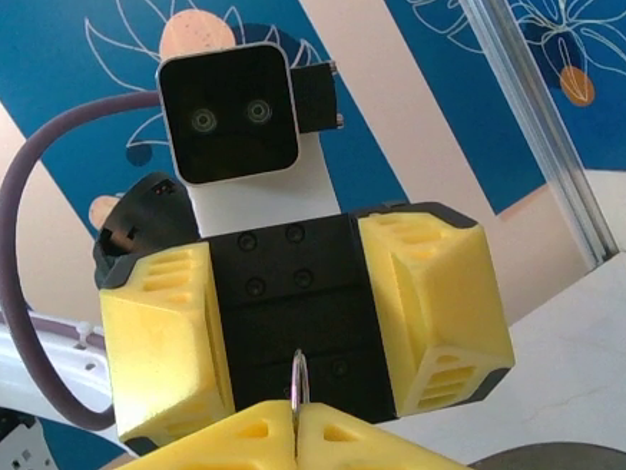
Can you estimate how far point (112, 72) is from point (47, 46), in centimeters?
about 8.6 cm
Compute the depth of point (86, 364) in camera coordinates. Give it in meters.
about 0.323 m
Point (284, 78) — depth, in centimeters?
about 17.9 cm
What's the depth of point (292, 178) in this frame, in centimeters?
about 19.1 cm
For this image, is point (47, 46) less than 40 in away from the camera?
yes
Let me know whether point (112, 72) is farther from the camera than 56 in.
no
